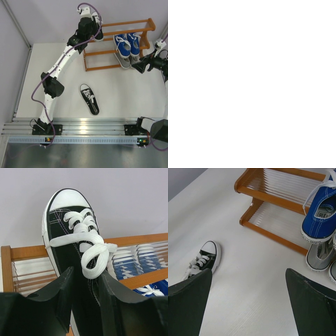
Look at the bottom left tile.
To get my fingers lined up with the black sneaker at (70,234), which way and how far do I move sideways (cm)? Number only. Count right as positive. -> -1.7
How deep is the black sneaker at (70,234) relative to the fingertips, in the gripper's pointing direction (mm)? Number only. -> 33
